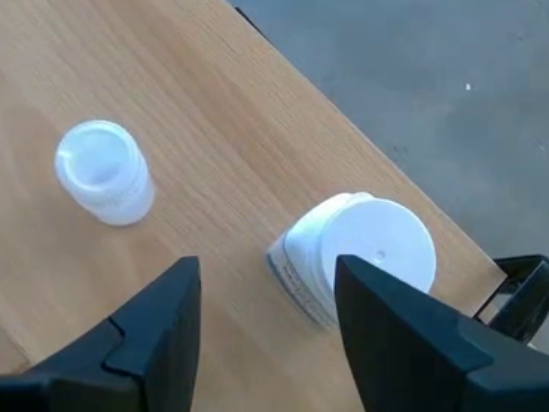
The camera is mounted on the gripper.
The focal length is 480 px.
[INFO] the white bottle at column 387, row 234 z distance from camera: 16.1 centimeters.
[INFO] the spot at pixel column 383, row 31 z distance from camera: 141.4 centimeters.
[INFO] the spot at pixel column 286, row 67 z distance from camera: 26.0 centimeters.
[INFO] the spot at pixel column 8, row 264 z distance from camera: 21.7 centimeters.
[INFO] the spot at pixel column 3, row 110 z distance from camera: 23.0 centimeters.
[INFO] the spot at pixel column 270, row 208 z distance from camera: 24.3 centimeters.
